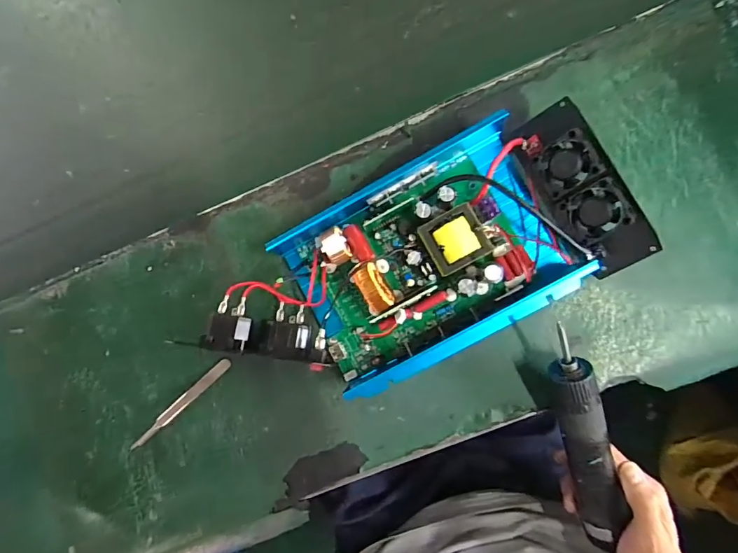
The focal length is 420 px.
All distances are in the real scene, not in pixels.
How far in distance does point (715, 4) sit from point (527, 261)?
26.1 centimetres

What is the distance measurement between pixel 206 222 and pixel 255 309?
0.097 meters

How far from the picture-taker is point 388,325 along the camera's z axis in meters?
0.345

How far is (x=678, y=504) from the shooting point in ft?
3.039

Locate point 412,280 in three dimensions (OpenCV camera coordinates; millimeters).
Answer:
(36, 3, 348)

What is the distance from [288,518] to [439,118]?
39.2 centimetres

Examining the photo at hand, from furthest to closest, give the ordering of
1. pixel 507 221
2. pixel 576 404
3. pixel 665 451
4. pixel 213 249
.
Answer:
1. pixel 665 451
2. pixel 213 249
3. pixel 507 221
4. pixel 576 404

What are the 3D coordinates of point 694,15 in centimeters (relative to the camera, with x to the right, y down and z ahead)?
(26.7, -21.5, 34.3)

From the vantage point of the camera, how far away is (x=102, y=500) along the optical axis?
1.305ft

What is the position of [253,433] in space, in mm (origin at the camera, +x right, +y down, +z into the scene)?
(-108, 147, 391)

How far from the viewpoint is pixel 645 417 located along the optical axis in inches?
37.26

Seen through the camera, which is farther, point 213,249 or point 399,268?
point 213,249

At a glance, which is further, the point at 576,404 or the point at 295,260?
the point at 295,260

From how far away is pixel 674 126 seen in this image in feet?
1.141

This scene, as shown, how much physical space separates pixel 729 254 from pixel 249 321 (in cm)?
40.7

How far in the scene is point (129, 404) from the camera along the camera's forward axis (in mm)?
403

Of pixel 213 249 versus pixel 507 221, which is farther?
pixel 213 249

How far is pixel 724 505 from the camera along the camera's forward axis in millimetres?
829

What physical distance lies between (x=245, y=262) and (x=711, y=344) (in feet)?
1.345

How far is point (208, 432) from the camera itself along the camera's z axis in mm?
396

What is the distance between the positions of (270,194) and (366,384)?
0.197 meters

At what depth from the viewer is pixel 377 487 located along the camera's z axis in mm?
464

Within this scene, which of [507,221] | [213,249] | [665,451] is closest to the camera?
[507,221]
